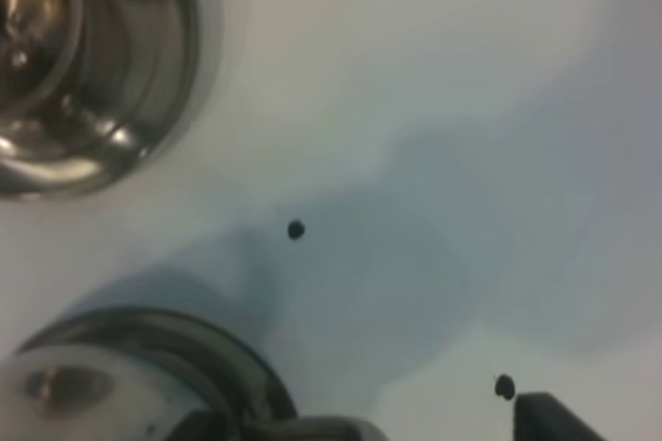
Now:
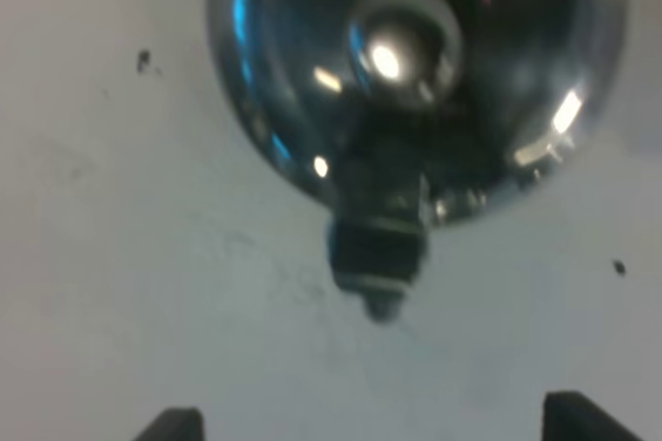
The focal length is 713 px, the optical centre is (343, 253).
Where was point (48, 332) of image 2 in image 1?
out of view
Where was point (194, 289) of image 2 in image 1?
out of view
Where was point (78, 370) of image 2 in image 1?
out of view
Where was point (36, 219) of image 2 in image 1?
out of view
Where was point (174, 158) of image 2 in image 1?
out of view
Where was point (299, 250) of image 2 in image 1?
out of view
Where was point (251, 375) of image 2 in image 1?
out of view
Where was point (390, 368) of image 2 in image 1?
out of view
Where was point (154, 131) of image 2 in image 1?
out of view
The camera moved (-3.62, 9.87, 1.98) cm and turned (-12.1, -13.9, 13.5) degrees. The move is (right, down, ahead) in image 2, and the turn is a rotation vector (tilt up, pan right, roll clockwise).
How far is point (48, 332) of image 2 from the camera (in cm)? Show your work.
Match in image 1: out of view, so can't triangulate
Depth by eye ≈ 26.3 cm
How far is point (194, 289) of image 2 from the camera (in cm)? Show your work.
Match in image 1: out of view, so can't triangulate
Depth by eye ≈ 24.7 cm
